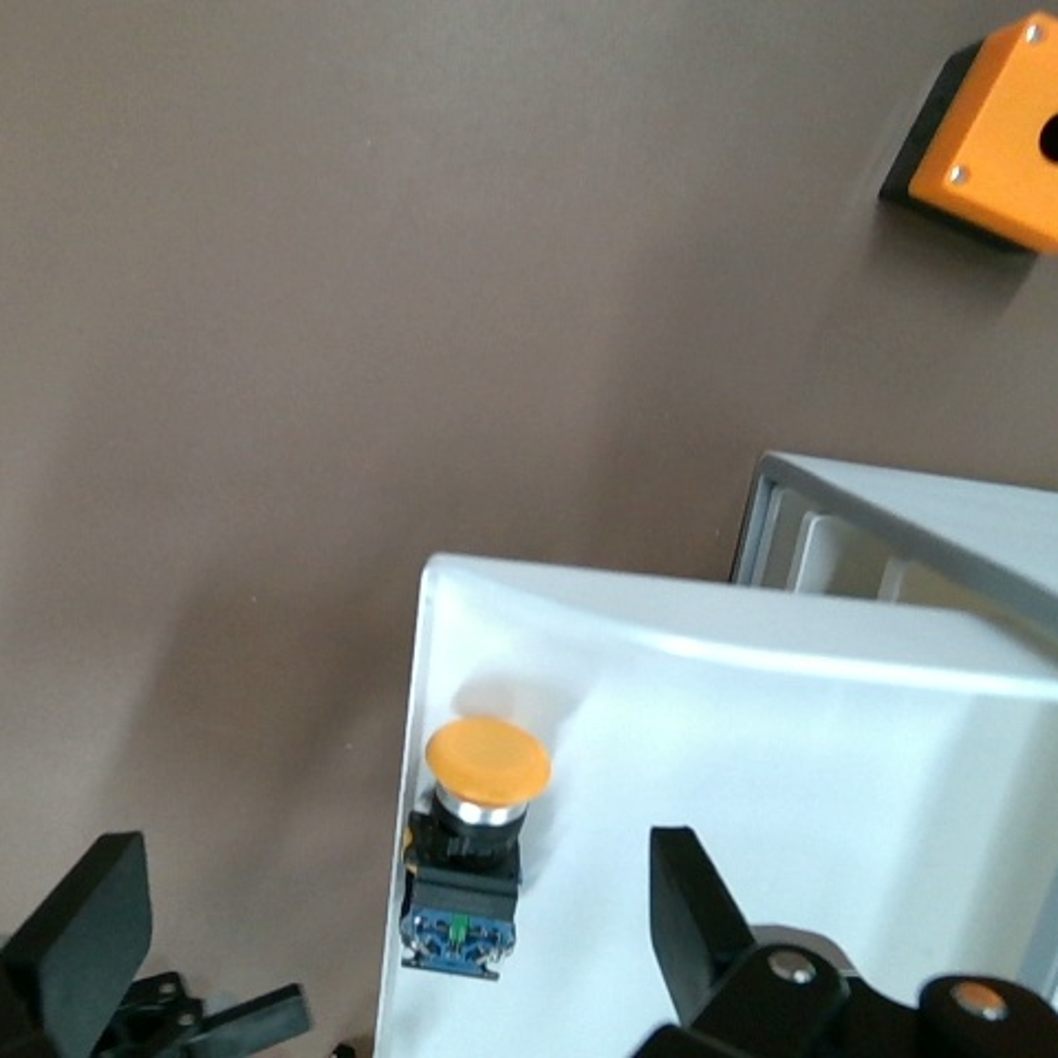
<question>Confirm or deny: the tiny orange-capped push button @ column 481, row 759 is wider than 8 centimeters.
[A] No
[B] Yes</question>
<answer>[A]</answer>
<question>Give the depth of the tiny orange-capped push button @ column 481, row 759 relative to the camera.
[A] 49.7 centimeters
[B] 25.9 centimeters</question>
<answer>[B]</answer>
